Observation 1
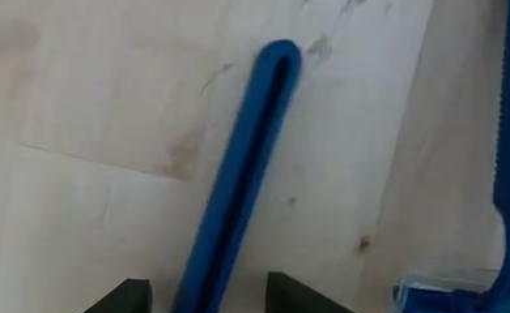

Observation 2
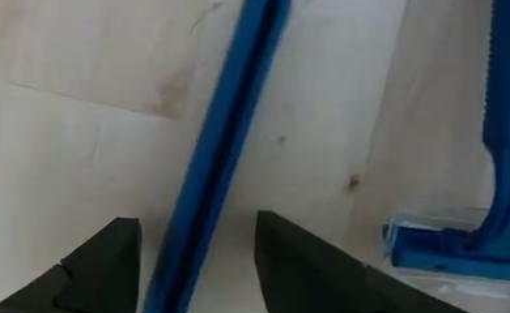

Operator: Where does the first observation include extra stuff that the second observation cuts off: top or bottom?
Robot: top
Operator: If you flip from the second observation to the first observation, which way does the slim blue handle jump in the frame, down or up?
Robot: down
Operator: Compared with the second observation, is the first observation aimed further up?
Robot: yes
